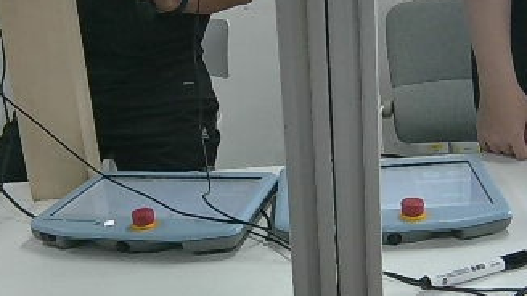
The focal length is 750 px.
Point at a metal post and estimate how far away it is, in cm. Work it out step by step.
Pixel: (320, 34)
Endpoints: (278, 45), (375, 41)
Size in the image = √((375 - 278)² + (45 - 41)²) = 97 px
Physical size ≈ 6.0 cm
Distance = focal length · physical size / size in the image = 750 · 6.0 / 97 = 46.4 cm
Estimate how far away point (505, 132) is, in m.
1.192
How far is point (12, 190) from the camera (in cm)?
123.0
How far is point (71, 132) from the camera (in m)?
1.150
